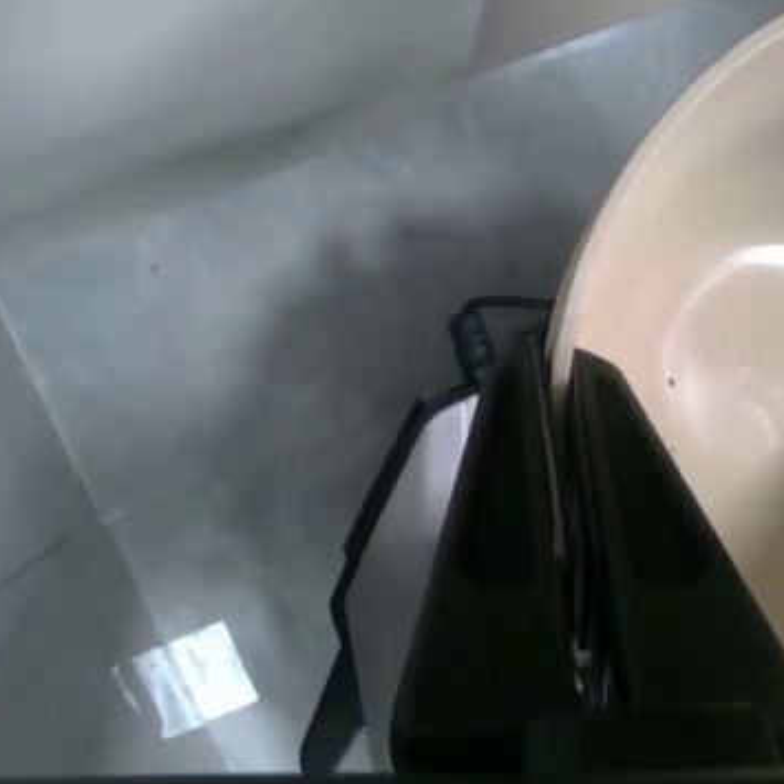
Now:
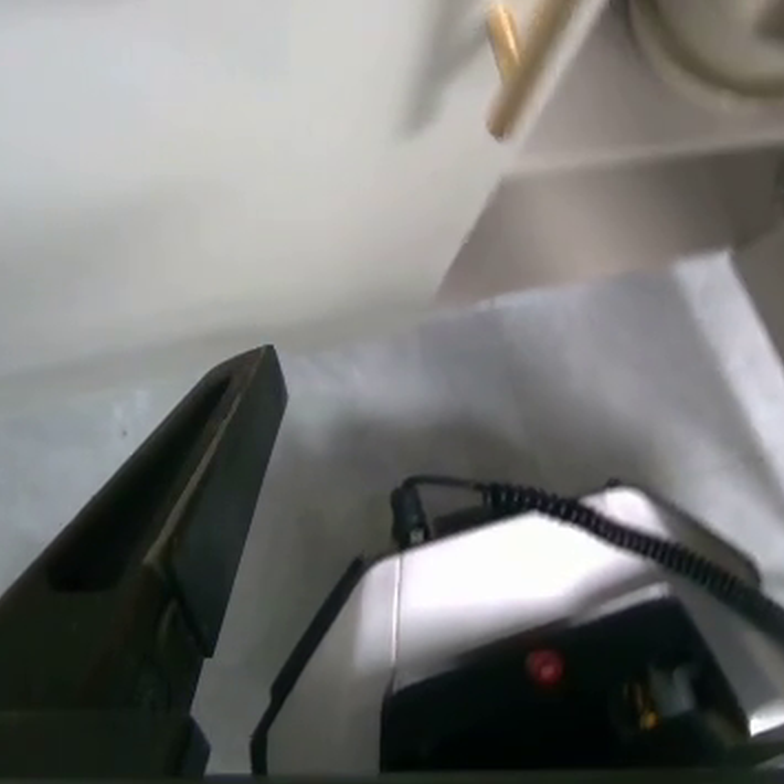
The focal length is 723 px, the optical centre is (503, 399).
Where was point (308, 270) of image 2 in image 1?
[264, 41]
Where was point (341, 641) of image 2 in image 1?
[408, 498]
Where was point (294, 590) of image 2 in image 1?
[371, 419]
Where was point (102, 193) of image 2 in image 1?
out of view
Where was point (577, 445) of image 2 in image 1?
hidden
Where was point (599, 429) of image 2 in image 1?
hidden
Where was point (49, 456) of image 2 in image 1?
[85, 301]
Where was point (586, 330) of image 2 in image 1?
[688, 70]
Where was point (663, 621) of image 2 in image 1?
out of view
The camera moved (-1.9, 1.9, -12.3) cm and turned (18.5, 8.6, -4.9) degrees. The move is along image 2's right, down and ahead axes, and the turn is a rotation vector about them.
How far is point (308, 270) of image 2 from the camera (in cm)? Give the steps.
Match in image 1: (264, 41)
Lens distortion: small
Without the rotation = (264, 41) rotated by (-18.5, -8.6, 4.9) degrees = (189, 266)
Disparity in x = 189 − 308 = -119 px
Pixels from centre = 189 − 503 = -314 px
Depth = (focal length × move right − pixels from centre × move ahead) ÷ disparity = (723 × (-1.9) − (-314) × (-12.3)) ÷ (-119) = (-1373.7 − 3862.2) ÷ (-119) = -5235.9 ÷ (-119) = 44.0 cm
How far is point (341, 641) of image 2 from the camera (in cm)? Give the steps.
Match in image 1: (408, 498)
Lens distortion: small
Without the rotation = (408, 498) rotated by (-18.5, -8.6, 4.9) degrees = (257, 750)
Disparity in y = 750 − 641 = 109 px
Pixels from centre = 750 − 399 = 351 px
Depth = (focal length × move down − pixels from centre × move ahead) ÷ disparity = (723 × 1.9 − 351 × (-12.3)) ÷ 109 = (1373.7 − (-4317.3)) ÷ 109 = 5691 ÷ 109 = 52.2 cm
